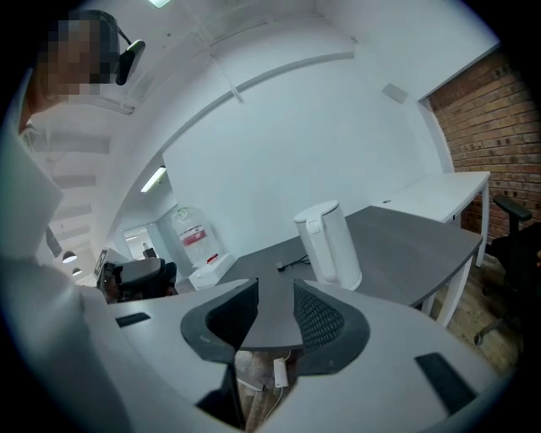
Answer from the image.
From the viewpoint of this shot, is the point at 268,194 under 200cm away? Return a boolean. true
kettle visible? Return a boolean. true
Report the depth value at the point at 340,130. 77.5cm
